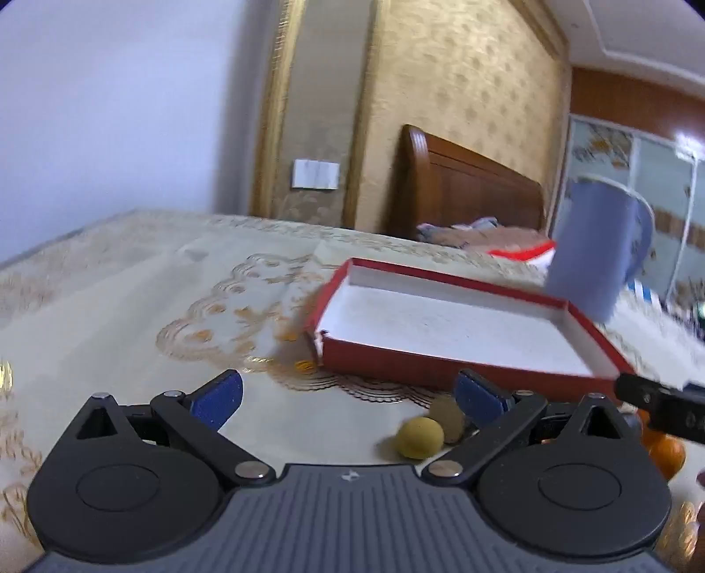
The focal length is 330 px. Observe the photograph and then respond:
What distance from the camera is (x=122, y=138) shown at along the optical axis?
0.66 meters

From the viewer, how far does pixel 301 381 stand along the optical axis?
231mm

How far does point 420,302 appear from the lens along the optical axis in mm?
364

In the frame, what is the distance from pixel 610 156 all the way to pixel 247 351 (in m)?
3.84

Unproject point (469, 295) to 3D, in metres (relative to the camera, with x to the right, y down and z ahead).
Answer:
(0.140, 0.002, 0.370)

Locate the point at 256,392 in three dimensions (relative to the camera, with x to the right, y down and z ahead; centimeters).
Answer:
(-6.5, 6.9, 21.8)

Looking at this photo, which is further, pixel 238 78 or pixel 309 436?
pixel 238 78

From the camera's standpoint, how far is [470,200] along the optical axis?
1544mm

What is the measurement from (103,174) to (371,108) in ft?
2.96

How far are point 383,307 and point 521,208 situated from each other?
80.13 inches

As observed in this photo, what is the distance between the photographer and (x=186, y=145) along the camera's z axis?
2.646ft

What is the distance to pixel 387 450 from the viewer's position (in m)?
0.17

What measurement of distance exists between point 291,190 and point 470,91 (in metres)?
1.17

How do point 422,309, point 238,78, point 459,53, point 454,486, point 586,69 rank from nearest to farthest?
point 454,486, point 422,309, point 238,78, point 459,53, point 586,69

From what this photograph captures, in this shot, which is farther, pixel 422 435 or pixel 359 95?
pixel 359 95

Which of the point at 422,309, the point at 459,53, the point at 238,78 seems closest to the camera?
the point at 422,309

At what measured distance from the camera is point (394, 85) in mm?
1104

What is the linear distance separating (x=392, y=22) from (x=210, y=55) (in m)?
0.75

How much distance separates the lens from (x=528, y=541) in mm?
36

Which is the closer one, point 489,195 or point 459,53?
point 459,53

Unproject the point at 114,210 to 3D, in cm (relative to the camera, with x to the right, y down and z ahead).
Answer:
(-63.4, -22.3, 70.7)

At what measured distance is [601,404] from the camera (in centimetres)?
7.4

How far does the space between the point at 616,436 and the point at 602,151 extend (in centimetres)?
386.2
